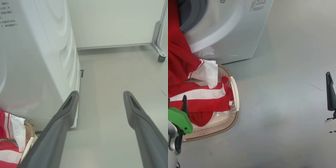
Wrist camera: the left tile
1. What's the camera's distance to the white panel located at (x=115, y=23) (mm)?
819 millimeters
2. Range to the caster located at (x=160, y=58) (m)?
0.78 meters
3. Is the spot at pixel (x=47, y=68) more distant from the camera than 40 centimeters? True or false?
false
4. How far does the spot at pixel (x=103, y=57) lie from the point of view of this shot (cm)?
94 centimeters
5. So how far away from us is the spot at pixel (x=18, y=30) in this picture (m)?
0.23 meters
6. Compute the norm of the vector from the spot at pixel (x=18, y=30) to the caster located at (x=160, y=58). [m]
0.87 meters
